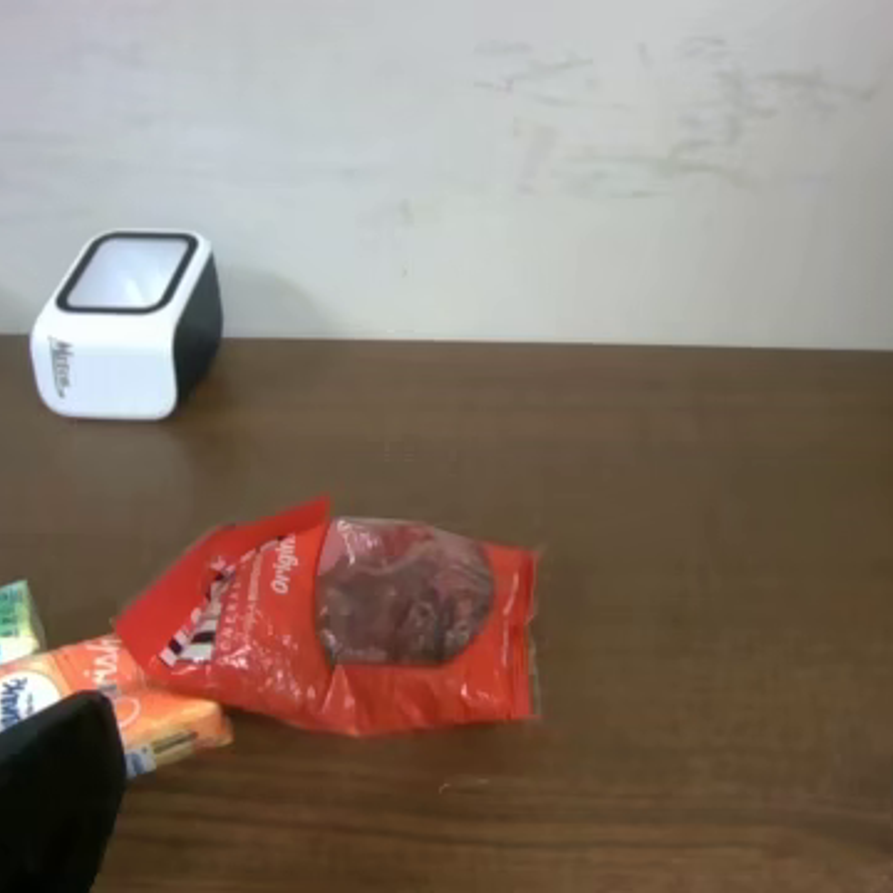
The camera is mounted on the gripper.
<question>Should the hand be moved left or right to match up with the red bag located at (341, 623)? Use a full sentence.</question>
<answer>With the gripper as reference, the red bag sits to the left.</answer>
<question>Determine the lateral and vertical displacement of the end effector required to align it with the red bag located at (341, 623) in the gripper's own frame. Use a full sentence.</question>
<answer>In the gripper's frame, pointing the fingers straight at the red bag located at (341, 623) calls for a shift of 6.4 cm to the left and 12.0 cm down.</answer>
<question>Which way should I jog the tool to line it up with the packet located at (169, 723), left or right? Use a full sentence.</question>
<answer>In this image, the packet located at (169, 723) sits on the gripper's left.</answer>
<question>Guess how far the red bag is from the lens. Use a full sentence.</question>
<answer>The red bag sits 30.8 cm from the camera.</answer>
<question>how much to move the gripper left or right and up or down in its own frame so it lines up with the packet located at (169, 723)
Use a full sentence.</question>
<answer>The in-plane displacement from the gripper axis to the packet located at (169, 723) amounts to 11.8 cm to the left and 13.3 cm down.</answer>
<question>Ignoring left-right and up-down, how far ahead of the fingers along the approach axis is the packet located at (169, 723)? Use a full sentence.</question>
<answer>The approach-axis offset between the TCP and the packet located at (169, 723) is 14.0 cm.</answer>
